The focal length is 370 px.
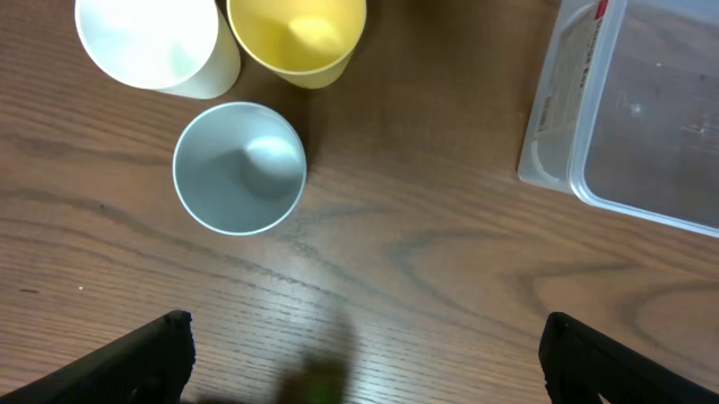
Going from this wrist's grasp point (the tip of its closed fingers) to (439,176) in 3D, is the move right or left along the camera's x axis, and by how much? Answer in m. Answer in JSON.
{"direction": "right", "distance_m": 0.064}

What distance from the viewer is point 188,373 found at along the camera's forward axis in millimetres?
96

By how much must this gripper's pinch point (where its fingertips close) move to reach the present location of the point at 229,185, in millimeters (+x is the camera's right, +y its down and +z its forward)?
(-98, -47, 177)

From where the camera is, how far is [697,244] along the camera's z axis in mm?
309

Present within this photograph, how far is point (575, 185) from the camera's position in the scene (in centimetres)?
20.7

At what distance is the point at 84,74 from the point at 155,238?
0.453 feet

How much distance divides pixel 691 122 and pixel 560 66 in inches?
5.50

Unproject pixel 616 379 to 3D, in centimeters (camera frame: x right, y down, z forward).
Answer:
(4.6, 3.2, 6.5)

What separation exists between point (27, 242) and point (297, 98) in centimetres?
24.6

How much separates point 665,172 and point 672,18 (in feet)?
0.406

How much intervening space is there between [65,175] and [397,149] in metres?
0.264

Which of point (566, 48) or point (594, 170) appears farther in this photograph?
point (594, 170)

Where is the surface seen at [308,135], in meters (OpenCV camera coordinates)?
(-0.043, -0.054, 0.291)

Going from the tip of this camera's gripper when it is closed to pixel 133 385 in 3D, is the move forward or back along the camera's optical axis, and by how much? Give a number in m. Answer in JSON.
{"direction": "back", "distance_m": 0.020}

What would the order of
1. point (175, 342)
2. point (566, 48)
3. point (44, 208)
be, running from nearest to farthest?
1. point (175, 342)
2. point (566, 48)
3. point (44, 208)

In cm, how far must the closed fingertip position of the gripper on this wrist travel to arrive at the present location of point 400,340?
23.1

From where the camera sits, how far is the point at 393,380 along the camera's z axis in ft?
1.020

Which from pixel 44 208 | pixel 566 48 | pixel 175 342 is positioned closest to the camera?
pixel 175 342

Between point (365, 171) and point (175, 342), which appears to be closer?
point (175, 342)

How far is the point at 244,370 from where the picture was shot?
306 millimetres

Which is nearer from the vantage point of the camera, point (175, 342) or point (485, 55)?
point (175, 342)

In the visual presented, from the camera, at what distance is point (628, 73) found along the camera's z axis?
0.295 meters

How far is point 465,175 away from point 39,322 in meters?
0.369

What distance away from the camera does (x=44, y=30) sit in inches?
10.89

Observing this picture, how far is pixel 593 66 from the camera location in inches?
8.03

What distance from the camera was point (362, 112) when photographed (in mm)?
291

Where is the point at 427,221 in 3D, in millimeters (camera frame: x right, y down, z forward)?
(54, 15, 300)
